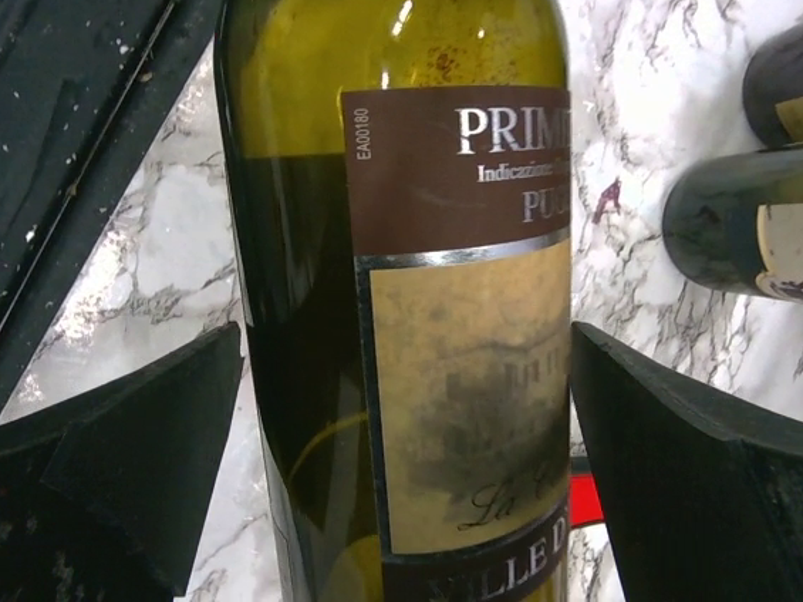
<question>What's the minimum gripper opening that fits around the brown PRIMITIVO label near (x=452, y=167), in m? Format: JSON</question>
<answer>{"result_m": 0.026}</answer>
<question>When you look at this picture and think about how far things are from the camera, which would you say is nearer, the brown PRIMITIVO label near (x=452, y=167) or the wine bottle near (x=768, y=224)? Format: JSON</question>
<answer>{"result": "brown PRIMITIVO label"}</answer>
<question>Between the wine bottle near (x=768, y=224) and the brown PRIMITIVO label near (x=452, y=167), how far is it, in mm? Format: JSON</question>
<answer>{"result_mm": 205}</answer>
